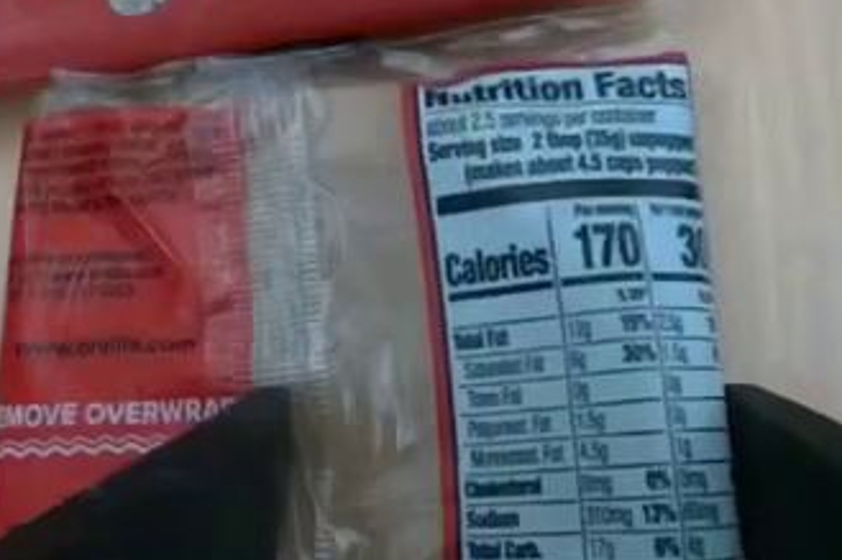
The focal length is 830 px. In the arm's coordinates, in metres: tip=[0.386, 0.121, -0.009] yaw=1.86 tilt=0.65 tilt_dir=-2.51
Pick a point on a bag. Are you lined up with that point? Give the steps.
Bag: at (364, 323)
Spot straight below the gripper: (501, 417)
Gap right in the picture ≈ -0.016 m
Gap up in the picture ≈ 0.011 m
Picture right, in the arm's axes = (cos(yaw), sin(yaw)) = (cos(1.86), sin(1.86)) = (-0.285, 0.958)
Picture up, in the arm's axes = (-sin(yaw), cos(yaw)) = (-0.958, -0.285)
Move = gap right · picture right + gap up · picture up = -0.016 · (-0.285, 0.958) + 0.011 · (-0.958, -0.285) = (-0.006, -0.018) m
Goal = tip + move = (0.386, 0.121) + (-0.006, -0.018) = (0.380, 0.103) m
Distance to move = √((-0.006)² + (-0.018)²) = 0.019 m
Lined up (within 0.02 m)? 0.019 < 0.02, so yes
